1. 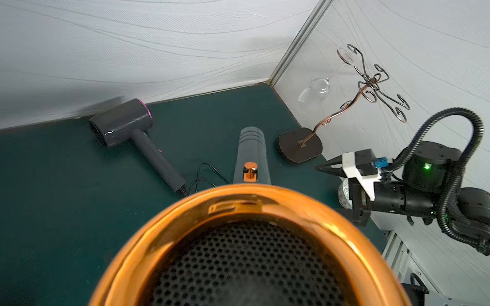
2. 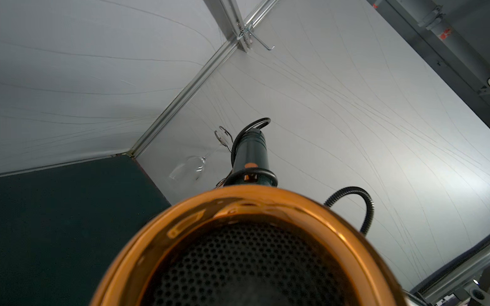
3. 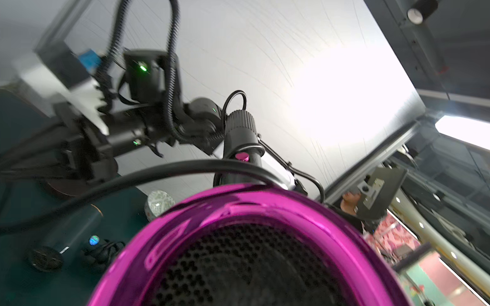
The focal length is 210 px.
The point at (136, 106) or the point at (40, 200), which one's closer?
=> The point at (136, 106) sits closer.
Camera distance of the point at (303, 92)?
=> I'd say 718 millimetres.
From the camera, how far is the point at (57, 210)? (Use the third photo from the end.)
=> About 396 millimetres.
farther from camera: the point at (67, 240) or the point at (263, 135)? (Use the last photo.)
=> Farther: the point at (263, 135)
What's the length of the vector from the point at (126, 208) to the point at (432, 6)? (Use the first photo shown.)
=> Looks like 875 millimetres.
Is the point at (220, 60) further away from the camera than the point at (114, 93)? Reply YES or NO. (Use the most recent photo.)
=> YES.
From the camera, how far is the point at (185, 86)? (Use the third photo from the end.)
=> It's roughly 638 millimetres from the lens.
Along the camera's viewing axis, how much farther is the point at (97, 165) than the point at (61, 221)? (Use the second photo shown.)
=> Looks like 172 millimetres.
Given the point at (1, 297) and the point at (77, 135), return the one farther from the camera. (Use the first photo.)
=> The more distant is the point at (77, 135).
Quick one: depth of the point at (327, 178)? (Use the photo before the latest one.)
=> 733 millimetres, roughly.
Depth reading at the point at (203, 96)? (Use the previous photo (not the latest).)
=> Estimated at 773 millimetres.
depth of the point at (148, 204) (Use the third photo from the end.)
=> Estimated at 469 millimetres.
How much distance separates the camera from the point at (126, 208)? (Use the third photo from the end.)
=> I'd say 447 millimetres.
